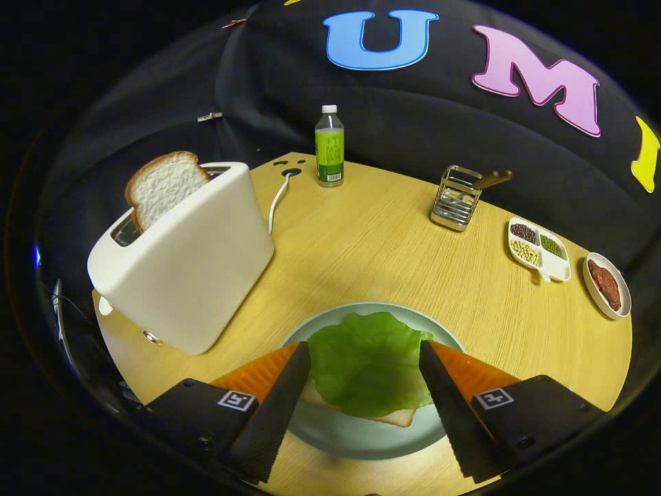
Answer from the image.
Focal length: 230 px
farther of the spot at (498, 141) and the spot at (217, 294)	spot at (498, 141)
3D dist the spot at (548, 190) to the spot at (505, 121) (m)	0.231
the spot at (505, 121) compared to the spot at (177, 229), nearer	spot at (177, 229)
sensor-to-spot at (485, 292) distance (m)	0.264
